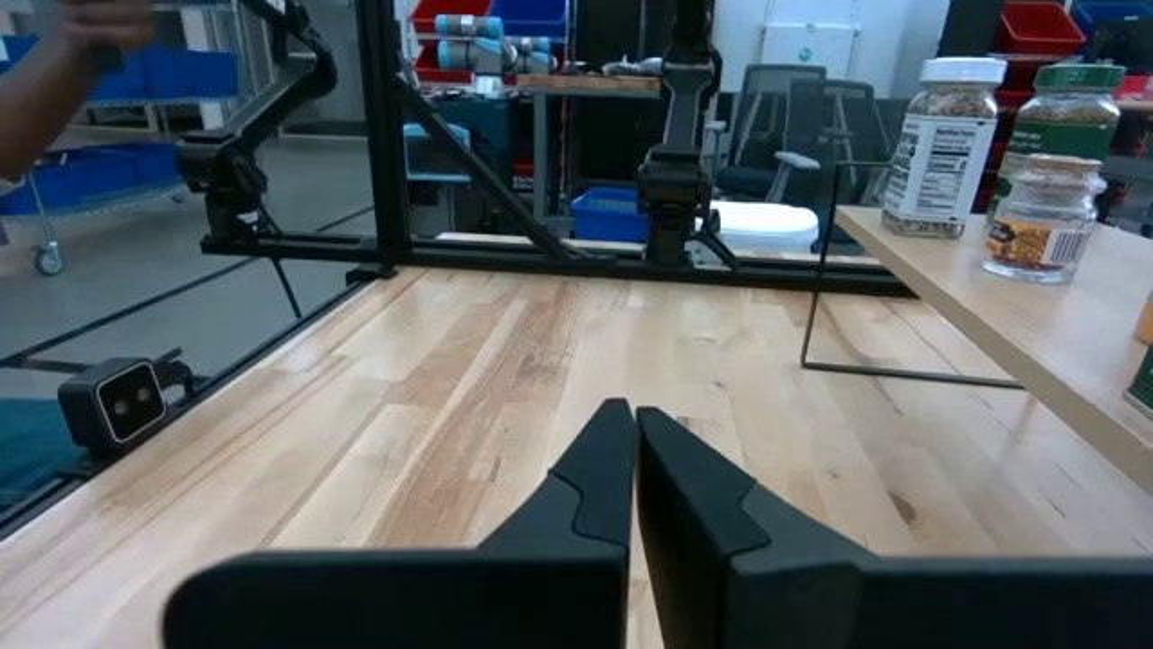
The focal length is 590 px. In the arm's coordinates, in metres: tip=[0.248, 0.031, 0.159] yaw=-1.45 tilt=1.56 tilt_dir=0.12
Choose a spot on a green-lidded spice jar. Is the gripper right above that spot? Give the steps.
Green-lidded spice jar: pixel (1067, 119)
Spot straight below the gripper: below the image
Offset right in the image ≈ 0.306 m
Offset up in the image ≈ 0.306 m
Image right, in the arm's axes = (cos(yaw), sin(yaw)) = (cos(-1.45), sin(-1.45)) = (0.121, -0.993)
Image up, in the arm's axes = (-sin(yaw), cos(yaw)) = (0.993, 0.121)
Move = offset right * image right + offset up * image up = 0.306 * (0.121, -0.993) + 0.306 * (0.993, 0.121) = (0.341, -0.267) m
New position = tip + move = (0.248, 0.031) + (0.341, -0.267) = (0.589, -0.236) m
Distance to move = sqrt(0.341^2 + (-0.267)^2) = 0.433 m
Lined up (within 0.02 m)? 0.433 >= 0.02, so no
